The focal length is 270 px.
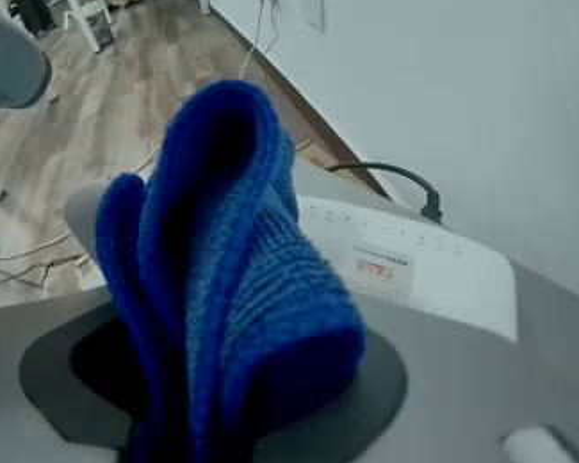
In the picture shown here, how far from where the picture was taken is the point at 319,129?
0.76m

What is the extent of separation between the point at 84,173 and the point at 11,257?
14.68 inches

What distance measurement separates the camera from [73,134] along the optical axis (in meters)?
0.86

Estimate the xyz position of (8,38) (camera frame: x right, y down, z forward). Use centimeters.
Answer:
(-7.8, -4.9, 3.6)

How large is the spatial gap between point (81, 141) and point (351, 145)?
3.337ft

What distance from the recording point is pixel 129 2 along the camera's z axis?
200.5 centimetres

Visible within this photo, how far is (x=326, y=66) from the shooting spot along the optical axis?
0.58 metres

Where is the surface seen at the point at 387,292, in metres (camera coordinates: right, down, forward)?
(0.058, 0.037, 0.168)

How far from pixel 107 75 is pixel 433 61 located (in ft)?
5.21

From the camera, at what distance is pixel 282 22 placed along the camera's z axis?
65.1 centimetres

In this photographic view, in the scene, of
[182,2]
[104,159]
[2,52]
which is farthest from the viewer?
[182,2]

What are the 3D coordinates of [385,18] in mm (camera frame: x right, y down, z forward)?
(177, -325, 351)

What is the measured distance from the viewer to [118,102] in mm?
960

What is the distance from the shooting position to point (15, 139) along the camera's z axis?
866 mm

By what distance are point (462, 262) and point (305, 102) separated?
73.1 centimetres

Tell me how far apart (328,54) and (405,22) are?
25.7 cm

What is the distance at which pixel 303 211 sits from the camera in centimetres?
19.1

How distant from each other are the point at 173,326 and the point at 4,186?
1.29 meters

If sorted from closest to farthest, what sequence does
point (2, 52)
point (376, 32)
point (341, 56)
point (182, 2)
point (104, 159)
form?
point (2, 52) → point (376, 32) → point (341, 56) → point (104, 159) → point (182, 2)

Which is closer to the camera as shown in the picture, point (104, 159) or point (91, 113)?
point (104, 159)

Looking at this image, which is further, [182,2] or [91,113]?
[182,2]

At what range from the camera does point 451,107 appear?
34.6 cm

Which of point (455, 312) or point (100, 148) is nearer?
point (455, 312)
